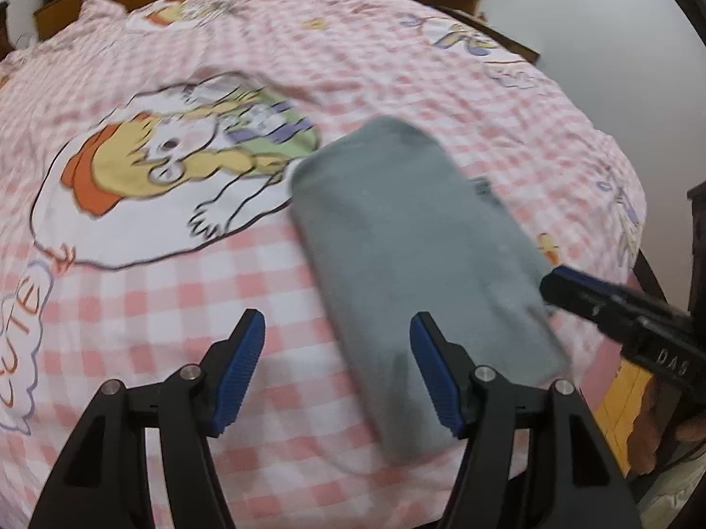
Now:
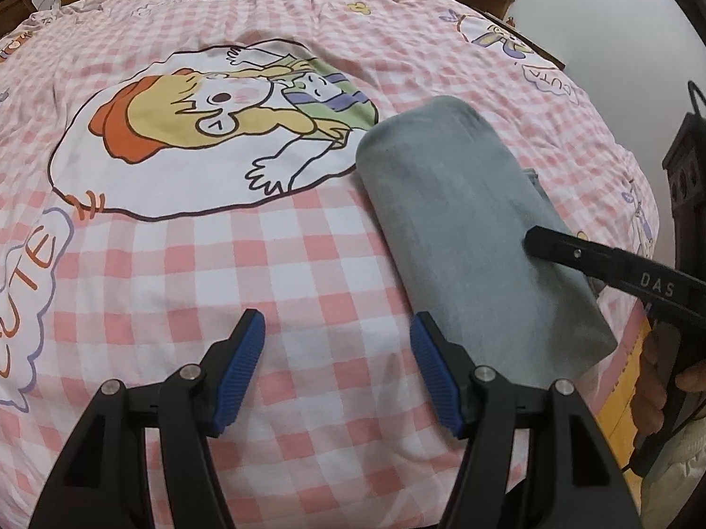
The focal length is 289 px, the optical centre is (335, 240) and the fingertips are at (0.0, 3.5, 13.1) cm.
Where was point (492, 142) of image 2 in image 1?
[434, 156]
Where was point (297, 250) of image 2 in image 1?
[231, 288]
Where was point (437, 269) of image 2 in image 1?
[357, 300]
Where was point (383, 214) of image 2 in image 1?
[314, 246]
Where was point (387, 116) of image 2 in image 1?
[330, 140]
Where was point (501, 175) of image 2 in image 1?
[443, 191]
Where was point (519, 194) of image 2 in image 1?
[464, 208]
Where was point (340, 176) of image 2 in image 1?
[274, 213]
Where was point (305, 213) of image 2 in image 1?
[239, 253]
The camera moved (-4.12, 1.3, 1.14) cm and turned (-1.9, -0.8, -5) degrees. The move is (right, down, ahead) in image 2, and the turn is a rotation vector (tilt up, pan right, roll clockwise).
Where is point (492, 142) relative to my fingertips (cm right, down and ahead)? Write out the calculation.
In image 1: (434, 156)
Lens distortion: too large to triangulate
Depth by eye ≈ 19.0 cm
Right of the camera ≈ 12.1 cm
Down from the camera ≈ -7.6 cm
Offset = (right, down, depth) - fingertips = (12.1, -7.6, 19.0) - (0.0, 3.5, 13.1) = (12.1, -11.1, 5.9) cm
Between the fingers? no
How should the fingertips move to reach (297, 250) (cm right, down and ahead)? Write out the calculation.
In image 1: (231, 288)
Lens distortion: too large to triangulate
Depth by eye ≈ 15.1 cm
Right of the camera = (x - centre x) * depth / focal length = (297 - 335) * 15.1 / 289 = -2.0 cm
Down from the camera = (y - centre y) * depth / focal length = (250 - 240) * 15.1 / 289 = 0.5 cm
Offset = (right, down, depth) - fingertips = (-2.0, 0.5, 15.1) - (0.0, 3.5, 13.1) = (-2.0, -3.0, 2.0) cm
Between the fingers? no
